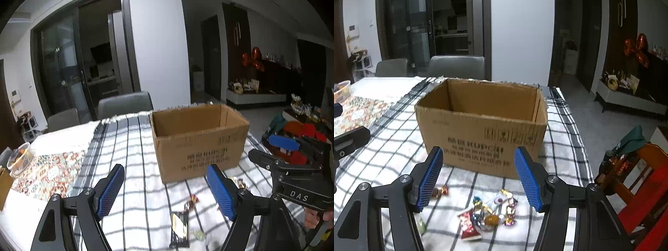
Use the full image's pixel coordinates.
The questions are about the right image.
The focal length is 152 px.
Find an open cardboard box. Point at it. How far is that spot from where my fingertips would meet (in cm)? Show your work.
Where the fingertips would meet: pixel (480, 150), depth: about 12.9 cm
Open cardboard box: pixel (481, 135), depth: about 24.3 cm
Ahead = object depth - fingertip depth = 24.3 - 12.9 = 11.4 cm
Right of the fingertips: about 0.4 cm
Down from the fingertips: about 0.8 cm
Total distance = sqrt(ahead^2 + right^2 + down^2) = sqrt(11.4^2 + 0.4^2 + 0.8^2) = 11.4 cm
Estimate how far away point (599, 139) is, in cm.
127.6
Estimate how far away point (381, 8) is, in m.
1.415
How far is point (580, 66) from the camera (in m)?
2.659
